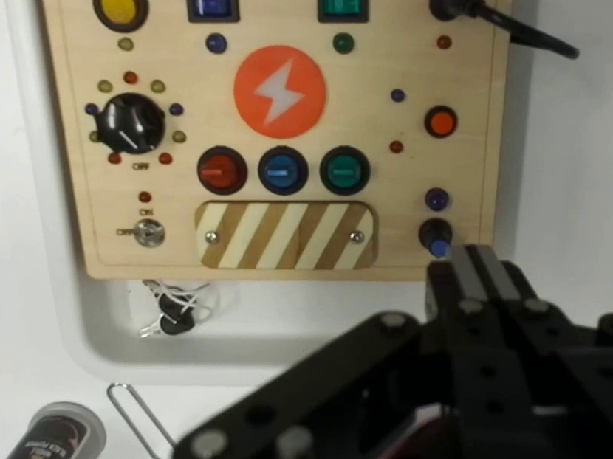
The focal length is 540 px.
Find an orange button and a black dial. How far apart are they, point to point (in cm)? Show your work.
Orange button: pixel (441, 122), depth ≈ 24.2 cm
Black dial: pixel (131, 124), depth ≈ 23.9 cm
Difference across the image ≈ 13.7 cm
Depth difference = 24.2 - 23.9 = 0.3 cm
Total distance = √(difference across the image² + depth difference²) = √(13.7² + 0.3²) = 13.7 cm
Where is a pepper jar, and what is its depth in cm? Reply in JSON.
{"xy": [49, 446], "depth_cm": 30.0}
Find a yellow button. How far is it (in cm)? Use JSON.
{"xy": [119, 4], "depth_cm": 23.3}
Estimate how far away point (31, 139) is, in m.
0.256
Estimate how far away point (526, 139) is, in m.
0.266
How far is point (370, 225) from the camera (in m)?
0.259
